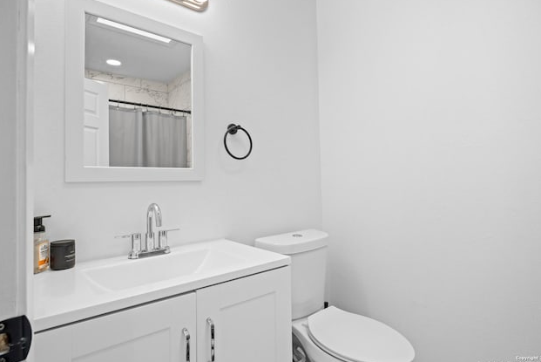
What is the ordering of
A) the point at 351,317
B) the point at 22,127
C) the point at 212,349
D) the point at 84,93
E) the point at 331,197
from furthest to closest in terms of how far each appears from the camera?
the point at 331,197 > the point at 351,317 > the point at 84,93 > the point at 212,349 > the point at 22,127

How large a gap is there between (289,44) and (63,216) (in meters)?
1.53

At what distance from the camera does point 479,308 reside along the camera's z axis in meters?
1.25

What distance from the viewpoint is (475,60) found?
125cm

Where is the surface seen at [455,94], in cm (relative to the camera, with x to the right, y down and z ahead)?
(87, -41, 132)

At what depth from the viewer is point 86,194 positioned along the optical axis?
3.54 ft

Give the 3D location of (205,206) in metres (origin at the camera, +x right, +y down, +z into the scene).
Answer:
(-0.32, 0.12, 1.38)

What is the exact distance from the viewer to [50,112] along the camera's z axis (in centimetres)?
101

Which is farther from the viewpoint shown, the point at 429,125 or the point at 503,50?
the point at 429,125

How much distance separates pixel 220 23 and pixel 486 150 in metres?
1.41

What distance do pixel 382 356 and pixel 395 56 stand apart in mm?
1463

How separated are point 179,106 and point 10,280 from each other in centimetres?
106

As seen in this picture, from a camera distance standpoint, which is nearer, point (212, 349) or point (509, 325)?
point (212, 349)

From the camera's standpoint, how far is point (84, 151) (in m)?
1.08

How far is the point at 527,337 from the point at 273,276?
106 centimetres

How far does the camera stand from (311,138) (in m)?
1.90

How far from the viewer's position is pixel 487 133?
1.23 meters

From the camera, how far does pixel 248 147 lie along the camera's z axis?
1555mm

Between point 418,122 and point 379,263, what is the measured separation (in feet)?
2.65

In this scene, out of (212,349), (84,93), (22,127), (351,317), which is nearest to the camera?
(22,127)

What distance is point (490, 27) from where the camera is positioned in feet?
3.97

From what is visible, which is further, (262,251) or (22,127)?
(262,251)

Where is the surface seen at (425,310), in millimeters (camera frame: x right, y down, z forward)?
(785, 657, 1414)
